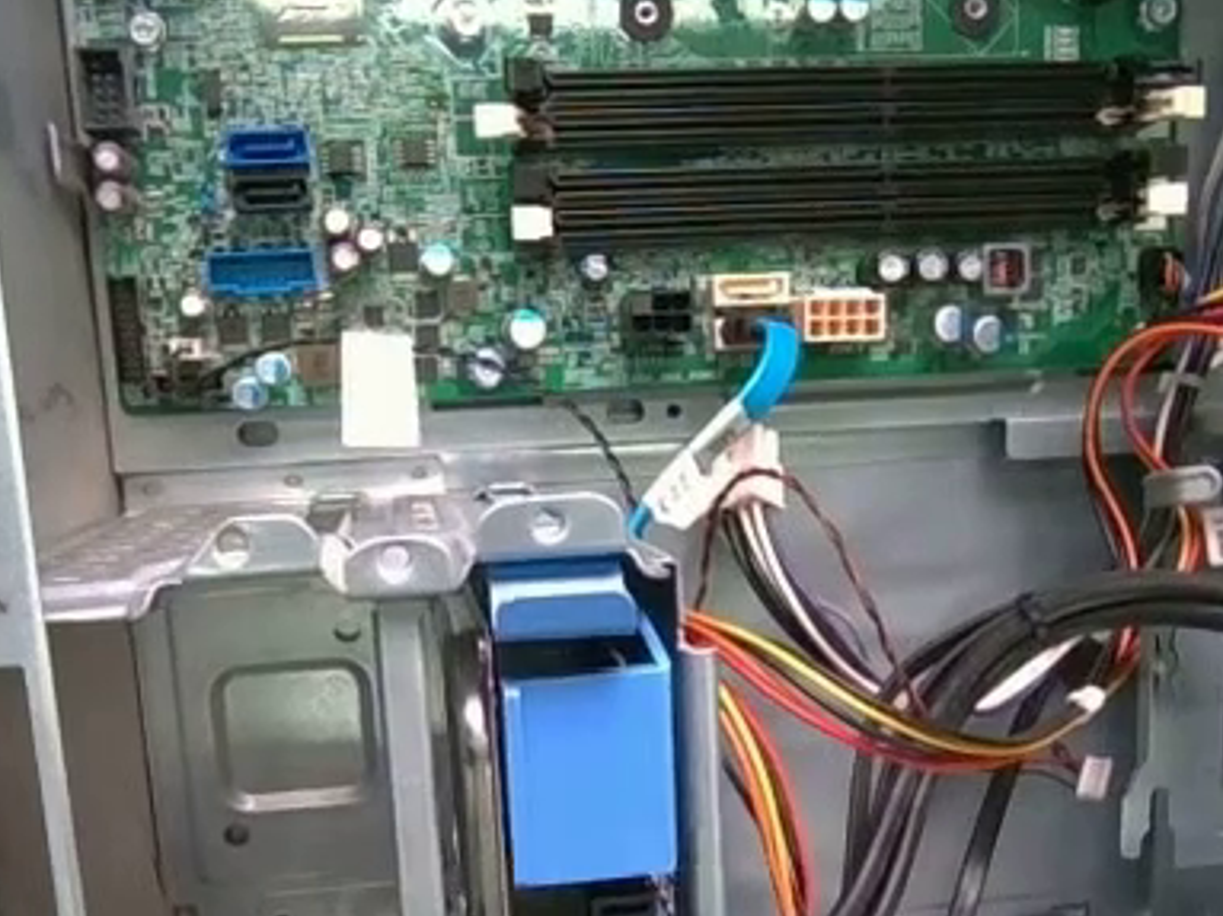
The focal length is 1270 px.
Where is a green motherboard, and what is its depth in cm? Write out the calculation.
Location: (320, 27)
Edge pixels: (81, 127), (1154, 127)
Size in the image = 1154 − 81 = 1073 px
Physical size ≈ 23.2 cm
Depth = focal length × physical size / size in the image = 1270 × 23.2 / 1073 = 27.5 cm
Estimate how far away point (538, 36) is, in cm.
26.9
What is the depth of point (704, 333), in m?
0.282
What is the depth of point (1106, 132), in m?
0.283
